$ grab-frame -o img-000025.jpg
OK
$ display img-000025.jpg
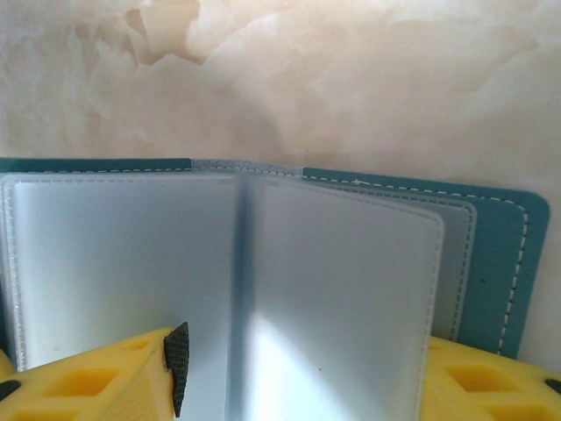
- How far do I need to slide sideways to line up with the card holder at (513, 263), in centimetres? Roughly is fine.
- right 5 centimetres
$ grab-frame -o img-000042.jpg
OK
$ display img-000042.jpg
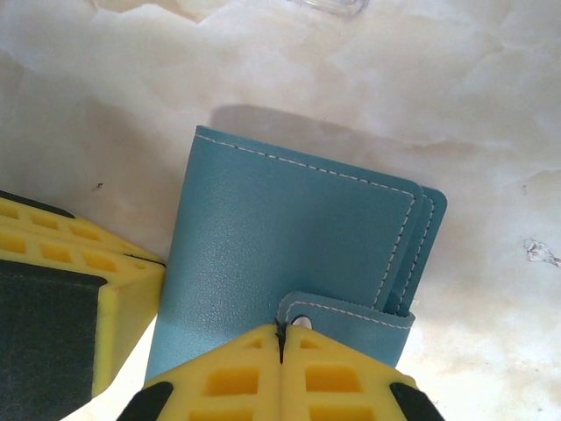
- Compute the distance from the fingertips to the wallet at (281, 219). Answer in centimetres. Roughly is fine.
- 4 centimetres
